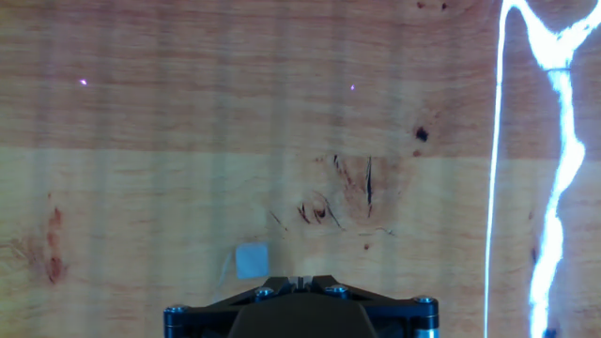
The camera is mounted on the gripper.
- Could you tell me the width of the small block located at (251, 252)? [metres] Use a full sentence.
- The physical width of the small block located at (251, 252) comes out to 0.021 metres.
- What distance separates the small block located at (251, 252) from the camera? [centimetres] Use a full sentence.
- Measured from the camera, the small block located at (251, 252) is 27.6 centimetres away.
